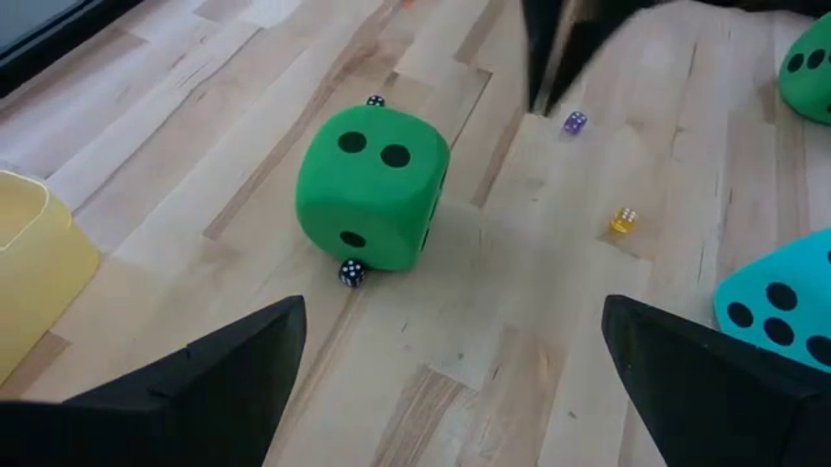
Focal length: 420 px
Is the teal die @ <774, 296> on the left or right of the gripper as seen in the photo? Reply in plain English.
I'd say right.
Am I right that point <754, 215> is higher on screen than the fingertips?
Yes.
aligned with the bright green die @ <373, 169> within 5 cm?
Yes
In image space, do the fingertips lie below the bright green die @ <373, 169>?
Yes.
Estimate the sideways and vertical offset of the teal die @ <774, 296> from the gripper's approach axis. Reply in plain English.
The gripper should go 19.7 cm right and 6.0 cm down.
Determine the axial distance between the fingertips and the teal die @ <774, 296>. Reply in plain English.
About 12.1 cm, forward only.
